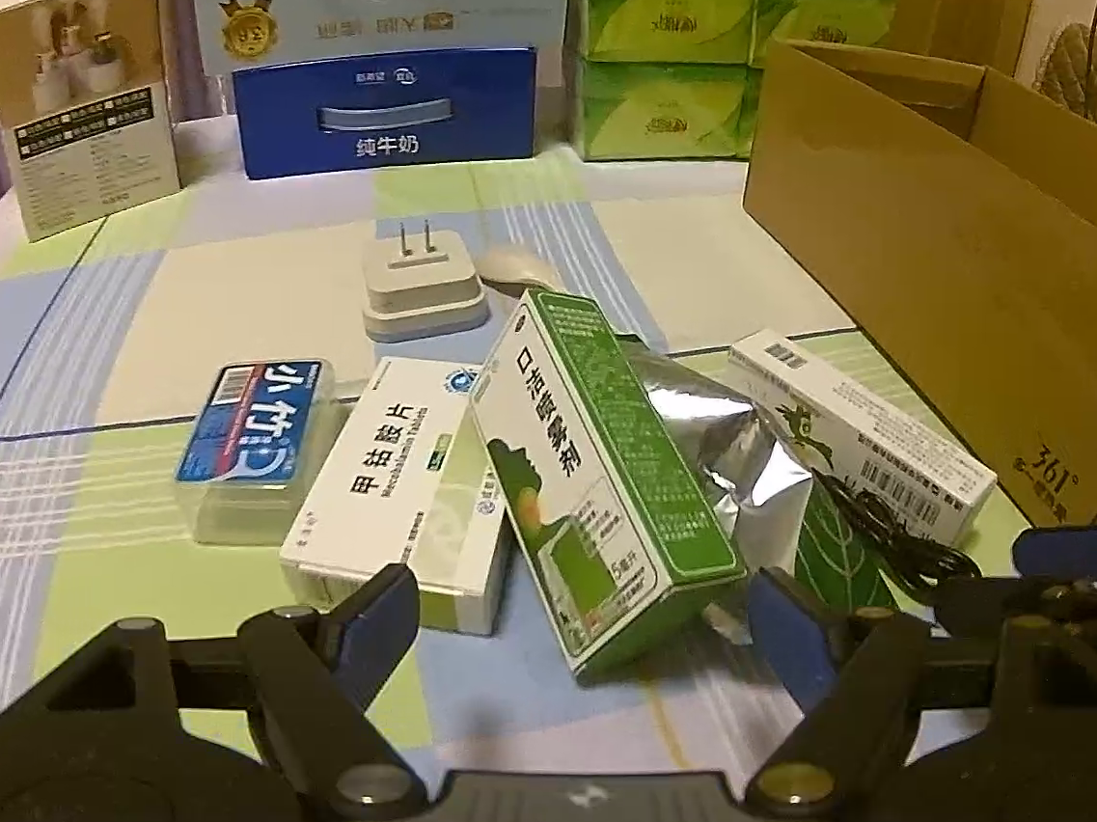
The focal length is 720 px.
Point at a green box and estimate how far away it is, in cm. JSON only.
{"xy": [603, 481], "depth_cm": 20.0}
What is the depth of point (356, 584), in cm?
21.6
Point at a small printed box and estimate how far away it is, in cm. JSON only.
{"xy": [87, 95], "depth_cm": 37.8}
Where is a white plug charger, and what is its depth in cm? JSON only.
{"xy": [425, 279], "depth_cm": 34.4}
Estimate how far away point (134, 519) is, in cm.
24.9
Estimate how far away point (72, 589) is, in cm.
21.8
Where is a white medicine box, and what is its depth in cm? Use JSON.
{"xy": [400, 491], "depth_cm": 24.3}
